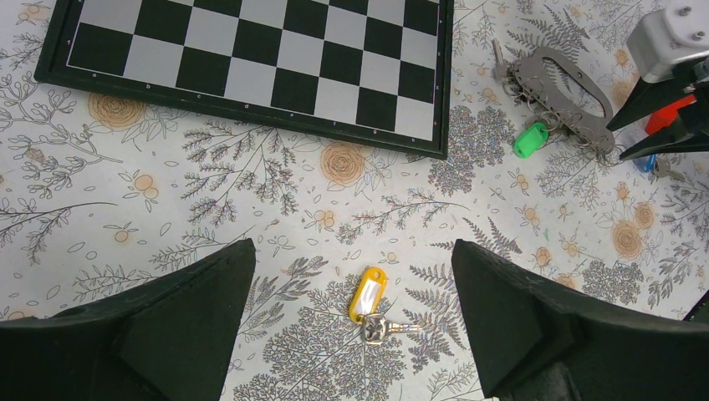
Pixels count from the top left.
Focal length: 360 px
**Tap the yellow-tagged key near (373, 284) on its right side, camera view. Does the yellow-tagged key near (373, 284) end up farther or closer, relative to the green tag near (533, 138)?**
farther

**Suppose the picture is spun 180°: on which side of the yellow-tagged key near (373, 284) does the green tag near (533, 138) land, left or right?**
left

